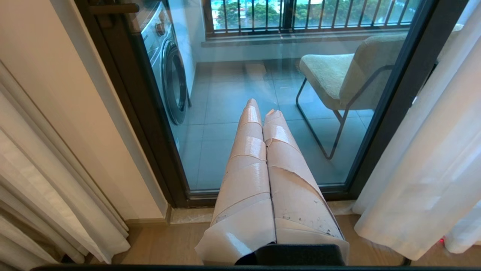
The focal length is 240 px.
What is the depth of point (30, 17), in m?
0.55
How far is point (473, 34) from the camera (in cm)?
59.3
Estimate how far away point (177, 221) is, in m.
1.34
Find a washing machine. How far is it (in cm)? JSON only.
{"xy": [158, 26], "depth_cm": 71.7}
